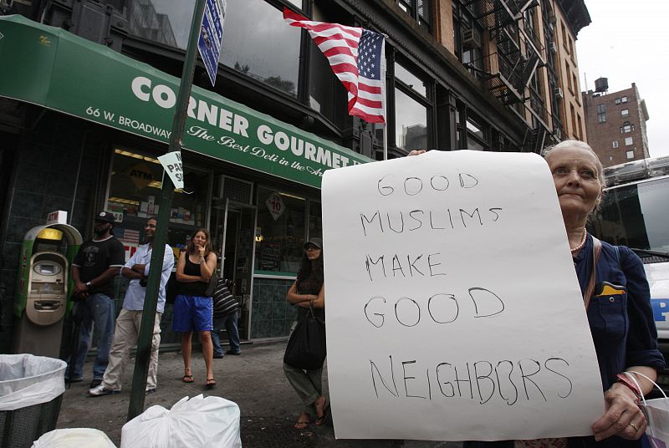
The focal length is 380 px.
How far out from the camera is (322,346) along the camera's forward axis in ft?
12.2

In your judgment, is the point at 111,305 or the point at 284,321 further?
the point at 284,321

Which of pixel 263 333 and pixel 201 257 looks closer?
pixel 201 257

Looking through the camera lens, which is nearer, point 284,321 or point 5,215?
point 5,215

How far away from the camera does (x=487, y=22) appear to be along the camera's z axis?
53.3ft

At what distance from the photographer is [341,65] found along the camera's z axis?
231 inches

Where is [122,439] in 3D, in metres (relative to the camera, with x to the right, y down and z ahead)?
(-0.99, 1.00, 1.79)

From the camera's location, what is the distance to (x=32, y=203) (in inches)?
205

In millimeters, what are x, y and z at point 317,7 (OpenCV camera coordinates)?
(-425, -5353, 9484)

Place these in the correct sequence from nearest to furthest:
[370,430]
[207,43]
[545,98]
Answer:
[370,430] < [207,43] < [545,98]

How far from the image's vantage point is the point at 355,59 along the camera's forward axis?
6.05 m

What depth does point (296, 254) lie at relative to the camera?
9047 millimetres

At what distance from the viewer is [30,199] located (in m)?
5.20

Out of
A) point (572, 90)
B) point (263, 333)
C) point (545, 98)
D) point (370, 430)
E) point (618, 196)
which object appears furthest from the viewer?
point (572, 90)

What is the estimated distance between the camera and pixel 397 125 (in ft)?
37.2

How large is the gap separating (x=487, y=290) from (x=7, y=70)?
200 inches

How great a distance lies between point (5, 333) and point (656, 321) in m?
6.93

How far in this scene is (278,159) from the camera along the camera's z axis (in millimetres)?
6520

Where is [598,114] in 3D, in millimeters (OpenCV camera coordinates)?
(52482, -21708, 76188)

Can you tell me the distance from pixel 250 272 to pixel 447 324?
6.94 m

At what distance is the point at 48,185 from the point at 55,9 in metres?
2.37

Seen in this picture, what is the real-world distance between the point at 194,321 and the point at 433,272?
4045 mm

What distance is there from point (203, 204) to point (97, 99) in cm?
301
